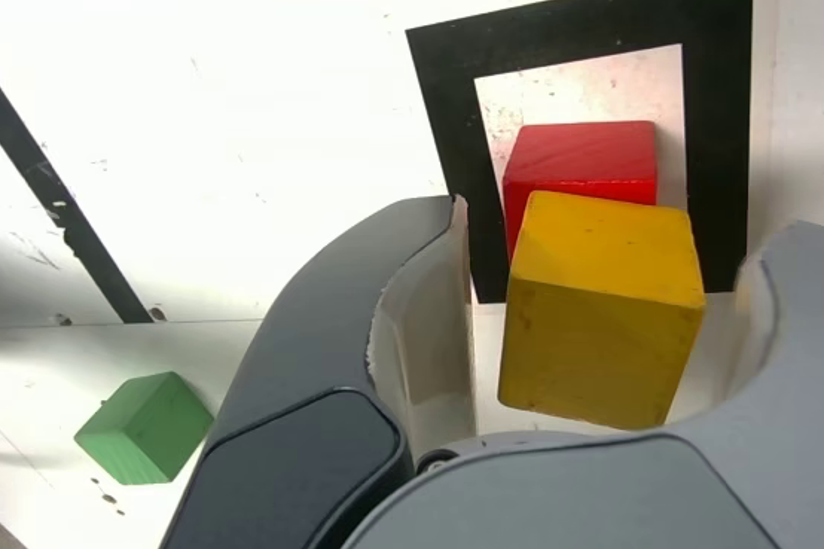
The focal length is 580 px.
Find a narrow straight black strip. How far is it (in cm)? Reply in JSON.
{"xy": [69, 219], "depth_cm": 26.0}
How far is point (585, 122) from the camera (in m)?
0.181
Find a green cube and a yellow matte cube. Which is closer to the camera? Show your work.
Green cube: pixel (145, 432), depth ≈ 28.6 cm
Yellow matte cube: pixel (604, 293), depth ≈ 11.4 cm
Comparison: 11.4 < 28.6
Closer: yellow matte cube
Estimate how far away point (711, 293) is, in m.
0.206
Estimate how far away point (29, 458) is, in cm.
40.9
